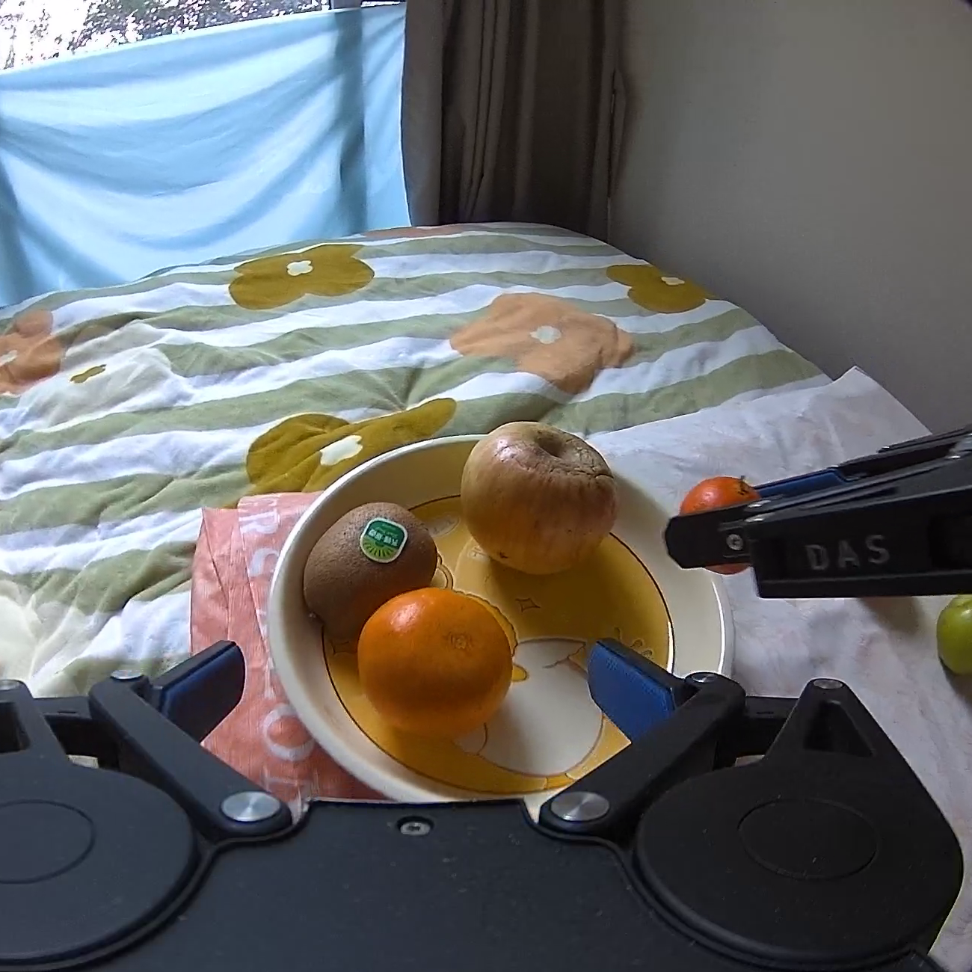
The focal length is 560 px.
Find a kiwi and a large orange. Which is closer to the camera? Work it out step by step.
Kiwi: at (345, 585), depth ≈ 22.6 cm
Large orange: at (433, 653), depth ≈ 18.7 cm
Comparison: 18.7 < 22.6
Answer: large orange
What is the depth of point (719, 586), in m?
0.23
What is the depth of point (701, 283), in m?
1.13
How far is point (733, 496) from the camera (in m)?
0.17
